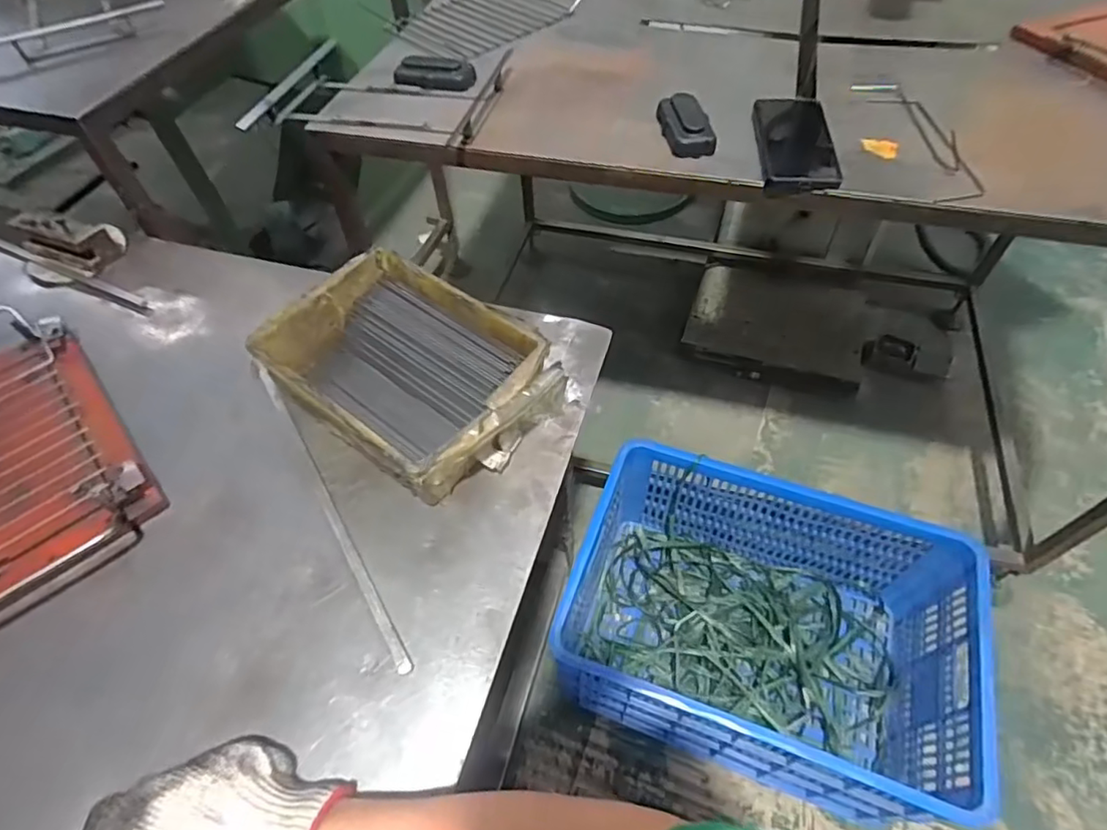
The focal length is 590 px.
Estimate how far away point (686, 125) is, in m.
0.673
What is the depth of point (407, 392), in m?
0.527
